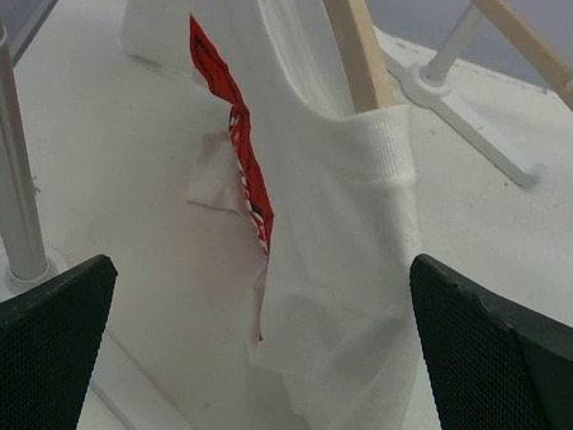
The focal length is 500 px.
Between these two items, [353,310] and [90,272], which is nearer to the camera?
[90,272]

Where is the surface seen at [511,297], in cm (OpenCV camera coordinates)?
(23.7, 8.7, 52.0)

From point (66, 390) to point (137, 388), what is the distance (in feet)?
0.864

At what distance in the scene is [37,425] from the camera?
103mm

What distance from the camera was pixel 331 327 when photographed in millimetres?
205

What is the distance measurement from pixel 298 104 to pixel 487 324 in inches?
5.10

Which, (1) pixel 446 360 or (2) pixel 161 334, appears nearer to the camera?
(1) pixel 446 360

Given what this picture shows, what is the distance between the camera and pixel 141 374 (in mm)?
365

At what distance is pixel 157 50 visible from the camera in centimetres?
52.4

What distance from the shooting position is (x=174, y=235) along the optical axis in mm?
448

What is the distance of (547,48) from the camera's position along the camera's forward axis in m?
0.345

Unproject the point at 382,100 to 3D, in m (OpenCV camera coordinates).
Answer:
(0.031, -0.038, 0.162)

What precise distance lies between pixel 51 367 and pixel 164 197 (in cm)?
36.5

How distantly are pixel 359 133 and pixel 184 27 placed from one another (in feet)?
1.257

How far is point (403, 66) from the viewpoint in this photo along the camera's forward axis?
24.90 inches

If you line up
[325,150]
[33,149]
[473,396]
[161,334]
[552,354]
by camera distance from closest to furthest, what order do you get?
[552,354] → [473,396] → [325,150] → [161,334] → [33,149]

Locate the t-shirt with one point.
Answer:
(341, 269)

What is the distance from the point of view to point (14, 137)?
225 mm
